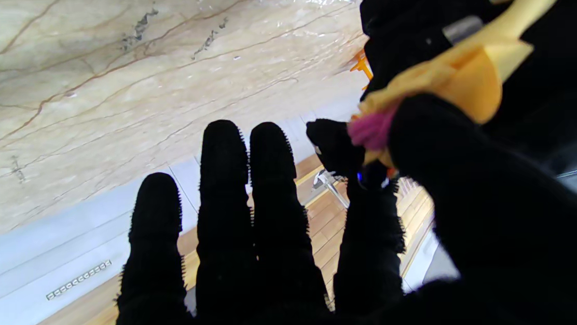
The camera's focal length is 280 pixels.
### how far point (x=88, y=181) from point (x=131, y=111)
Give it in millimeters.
approx. 161 mm

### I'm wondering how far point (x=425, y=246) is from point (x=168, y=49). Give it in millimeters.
approx. 763 mm

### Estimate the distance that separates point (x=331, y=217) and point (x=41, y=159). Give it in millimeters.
approx. 504 mm

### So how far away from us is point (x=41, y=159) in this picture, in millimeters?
approx. 223 mm

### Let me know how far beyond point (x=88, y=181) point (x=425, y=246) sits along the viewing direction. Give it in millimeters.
approx. 409 mm

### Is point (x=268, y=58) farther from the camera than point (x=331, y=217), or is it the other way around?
point (x=331, y=217)

